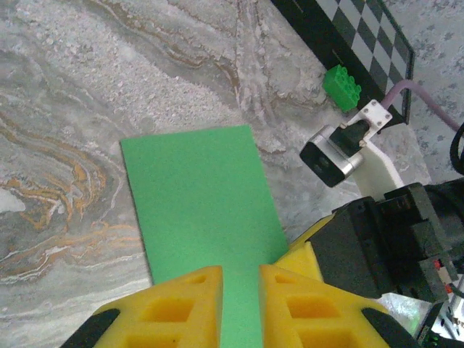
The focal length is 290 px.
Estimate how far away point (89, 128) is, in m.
0.177
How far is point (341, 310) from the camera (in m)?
0.063
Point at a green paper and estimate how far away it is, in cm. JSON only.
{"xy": [205, 208], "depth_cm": 21.2}
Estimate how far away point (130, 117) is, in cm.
19.5
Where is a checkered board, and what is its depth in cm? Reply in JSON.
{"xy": [361, 21], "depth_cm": 37.2}
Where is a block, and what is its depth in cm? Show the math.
Pixel: (338, 85)
Edge pixels: (328, 70), (356, 105)
Apparent size = √((356 - 328)² + (105 - 70)²) = 45 px
True size ≈ 5.6 cm
Distance from the camera = focal length × true size / apparent size = 290 × 5.6 / 45 = 36.1 cm
